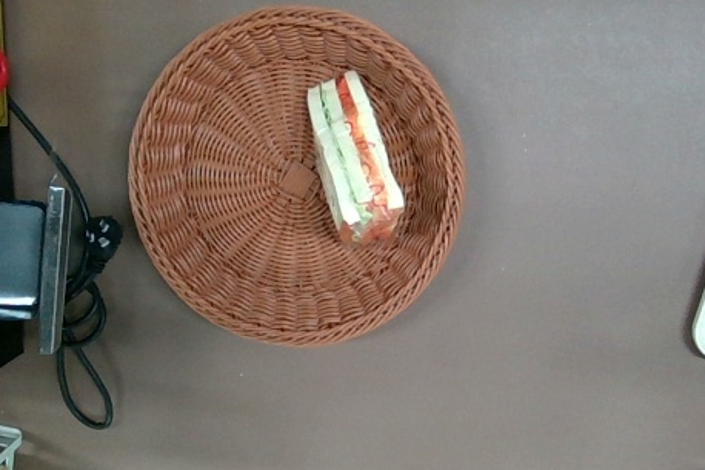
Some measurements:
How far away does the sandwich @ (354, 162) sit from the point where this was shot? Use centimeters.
~45.8 centimeters
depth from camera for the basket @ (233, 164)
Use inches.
~21.8 inches
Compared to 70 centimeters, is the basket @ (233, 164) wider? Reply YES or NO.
NO
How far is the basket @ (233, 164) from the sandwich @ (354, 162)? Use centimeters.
~14.7 centimeters
